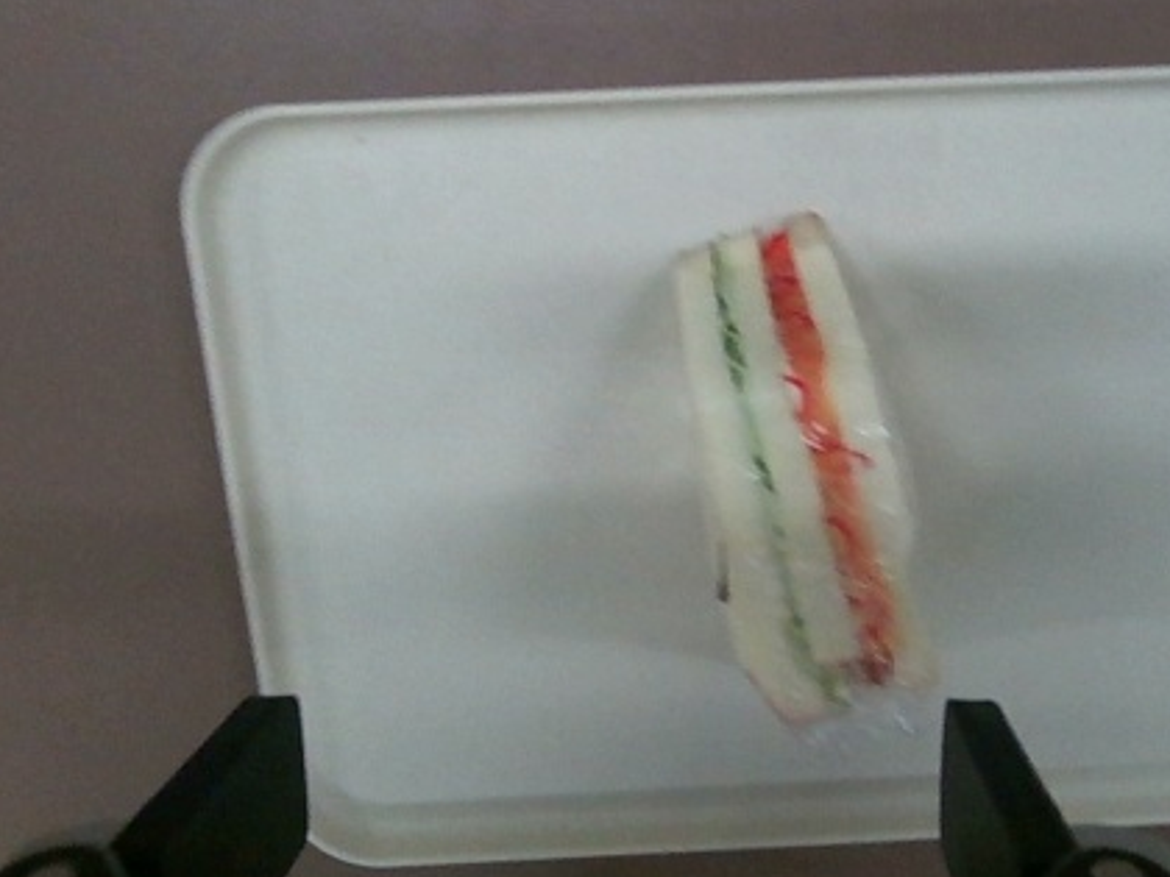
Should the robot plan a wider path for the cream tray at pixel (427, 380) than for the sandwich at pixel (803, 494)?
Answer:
yes
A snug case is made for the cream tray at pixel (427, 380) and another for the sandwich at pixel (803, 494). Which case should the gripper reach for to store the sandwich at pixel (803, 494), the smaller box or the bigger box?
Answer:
the smaller box
